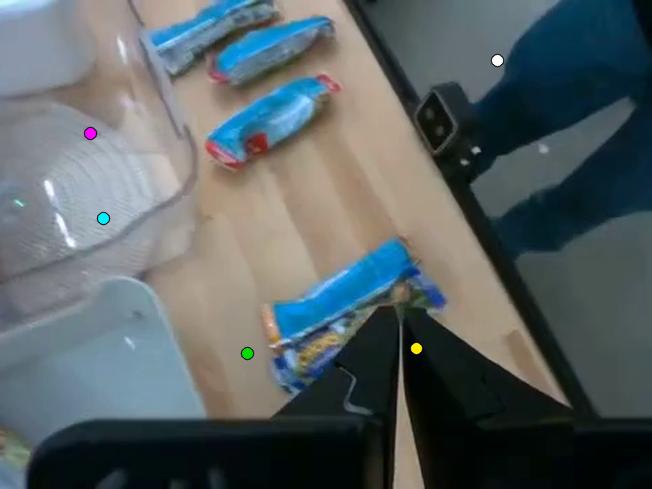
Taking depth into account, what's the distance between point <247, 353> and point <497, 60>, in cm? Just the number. 159.9
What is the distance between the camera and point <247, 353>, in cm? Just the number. 31.8
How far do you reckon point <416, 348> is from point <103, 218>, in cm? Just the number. 30.5
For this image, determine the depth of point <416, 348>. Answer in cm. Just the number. 8.4
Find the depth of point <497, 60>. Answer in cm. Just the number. 155.6
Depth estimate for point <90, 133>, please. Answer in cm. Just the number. 35.0
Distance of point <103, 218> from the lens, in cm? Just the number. 32.9
